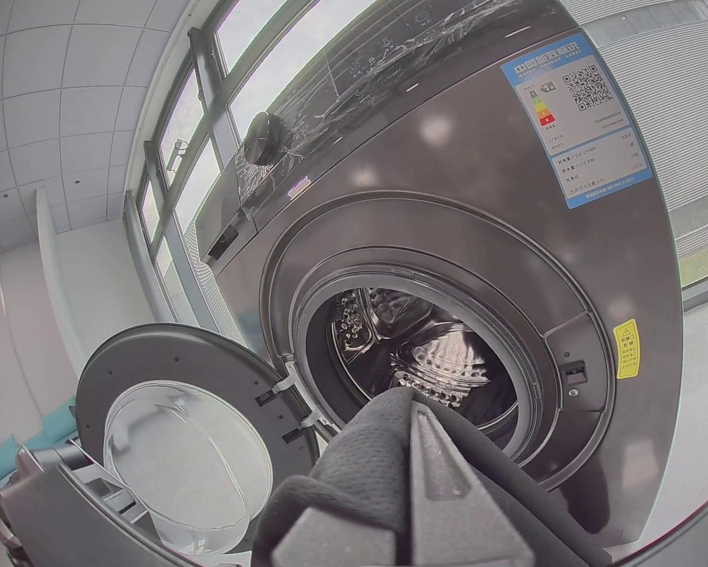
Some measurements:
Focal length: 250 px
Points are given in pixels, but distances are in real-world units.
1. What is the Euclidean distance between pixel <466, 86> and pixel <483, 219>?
9.7 cm.
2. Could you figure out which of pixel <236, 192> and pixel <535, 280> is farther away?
Pixel <236, 192>.
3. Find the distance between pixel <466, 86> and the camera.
13.1 cm.
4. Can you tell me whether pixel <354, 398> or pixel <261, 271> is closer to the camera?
Pixel <261, 271>.
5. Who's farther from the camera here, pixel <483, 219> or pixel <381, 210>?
Pixel <381, 210>.
